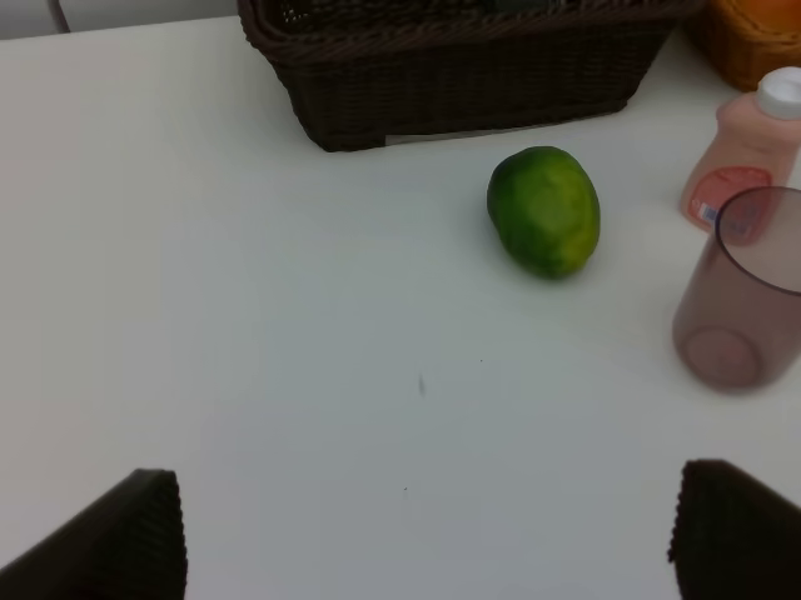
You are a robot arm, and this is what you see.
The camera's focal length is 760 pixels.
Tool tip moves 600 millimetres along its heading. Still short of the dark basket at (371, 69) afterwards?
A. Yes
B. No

B

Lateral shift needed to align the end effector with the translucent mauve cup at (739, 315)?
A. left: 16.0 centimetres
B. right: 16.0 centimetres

B

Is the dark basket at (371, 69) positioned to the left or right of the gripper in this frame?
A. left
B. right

A

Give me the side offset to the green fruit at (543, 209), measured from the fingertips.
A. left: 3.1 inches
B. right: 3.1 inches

B

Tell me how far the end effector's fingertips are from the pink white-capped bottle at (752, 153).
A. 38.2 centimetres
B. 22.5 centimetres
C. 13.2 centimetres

A

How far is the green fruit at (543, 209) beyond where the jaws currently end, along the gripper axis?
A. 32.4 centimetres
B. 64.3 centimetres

A

